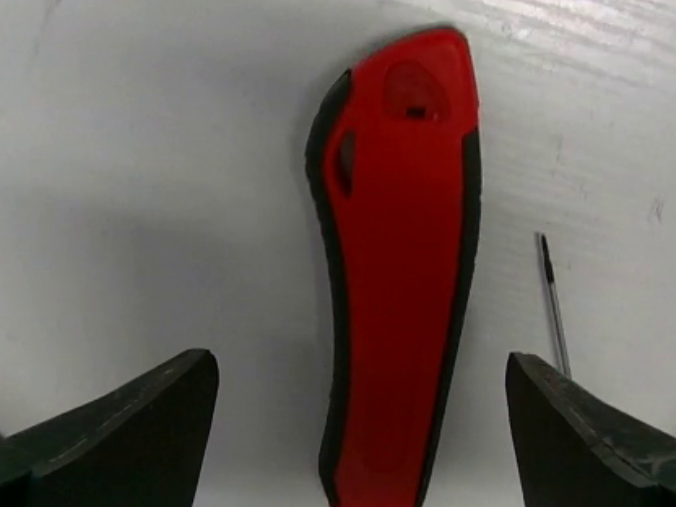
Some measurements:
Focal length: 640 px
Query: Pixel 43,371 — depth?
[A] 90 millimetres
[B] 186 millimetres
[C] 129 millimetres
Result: [B]
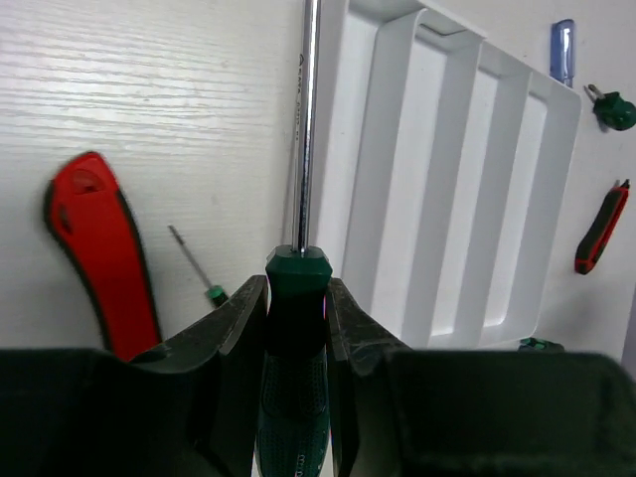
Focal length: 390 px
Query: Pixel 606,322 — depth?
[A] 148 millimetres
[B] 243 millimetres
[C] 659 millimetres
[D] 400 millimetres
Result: [C]
